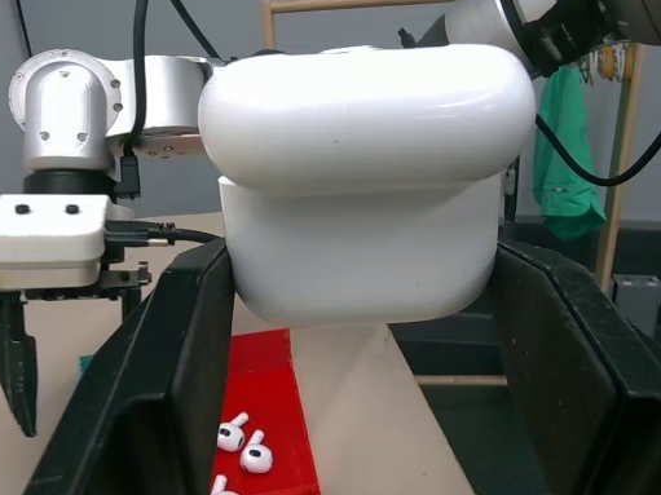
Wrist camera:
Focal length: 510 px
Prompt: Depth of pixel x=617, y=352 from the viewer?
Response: 6.4 cm

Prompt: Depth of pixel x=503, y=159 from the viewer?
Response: 7.7 cm

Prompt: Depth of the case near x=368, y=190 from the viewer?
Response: 8.2 cm

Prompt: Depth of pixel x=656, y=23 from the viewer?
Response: 26.8 cm

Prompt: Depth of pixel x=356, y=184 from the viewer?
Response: 7.9 cm

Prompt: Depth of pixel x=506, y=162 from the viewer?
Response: 7.9 cm

